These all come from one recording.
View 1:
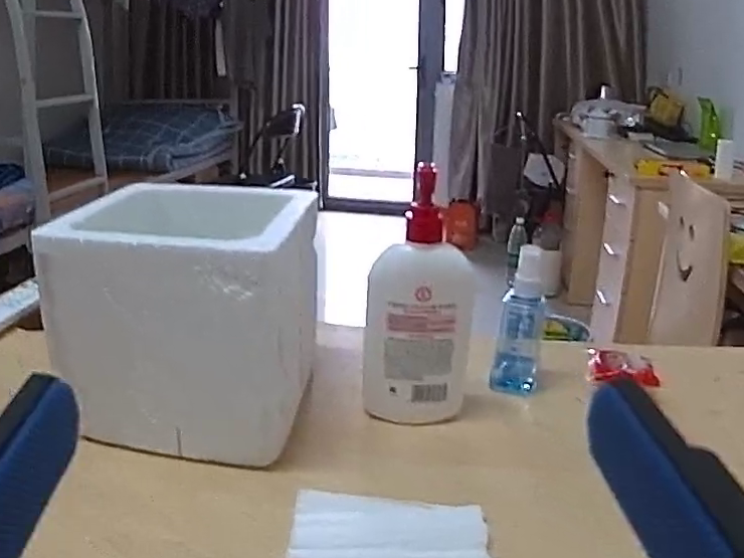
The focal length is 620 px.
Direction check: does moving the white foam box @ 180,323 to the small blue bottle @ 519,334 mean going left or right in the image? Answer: right
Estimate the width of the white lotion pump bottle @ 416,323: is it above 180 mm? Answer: no
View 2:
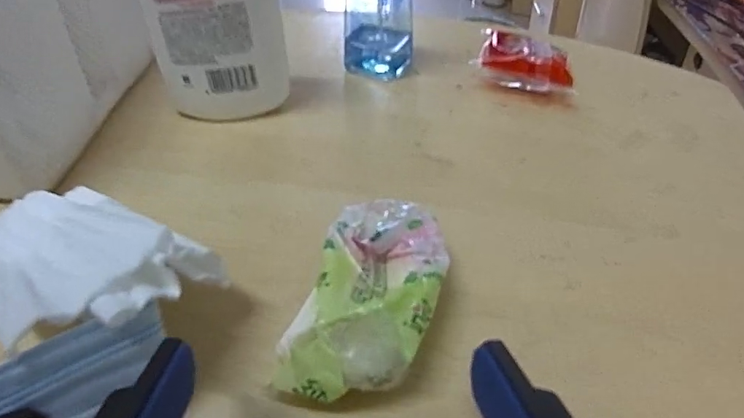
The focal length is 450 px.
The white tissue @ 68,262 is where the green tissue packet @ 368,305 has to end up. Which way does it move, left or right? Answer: left
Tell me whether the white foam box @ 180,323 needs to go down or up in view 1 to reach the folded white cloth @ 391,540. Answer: down
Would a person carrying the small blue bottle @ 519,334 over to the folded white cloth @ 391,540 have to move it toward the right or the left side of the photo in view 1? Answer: left
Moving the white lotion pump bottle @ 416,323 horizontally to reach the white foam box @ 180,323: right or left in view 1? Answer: left
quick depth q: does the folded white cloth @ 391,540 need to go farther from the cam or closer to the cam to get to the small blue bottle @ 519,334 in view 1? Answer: farther
